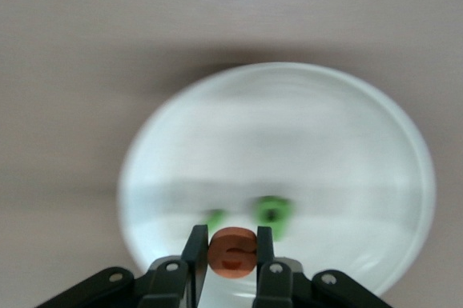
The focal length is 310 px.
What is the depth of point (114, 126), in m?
0.21
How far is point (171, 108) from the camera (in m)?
0.18
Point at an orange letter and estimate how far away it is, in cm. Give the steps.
Pixel: (233, 253)
Edge pixels: (232, 227), (232, 278)
Size in pixels = 278 − 227 = 51 px
Real size ≈ 2.6 cm
Distance = focal length × real size ÷ size in pixels = 310 × 2.6 ÷ 51 = 15.8 cm
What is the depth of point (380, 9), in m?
0.18
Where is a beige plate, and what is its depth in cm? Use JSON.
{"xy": [396, 140], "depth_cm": 19.3}
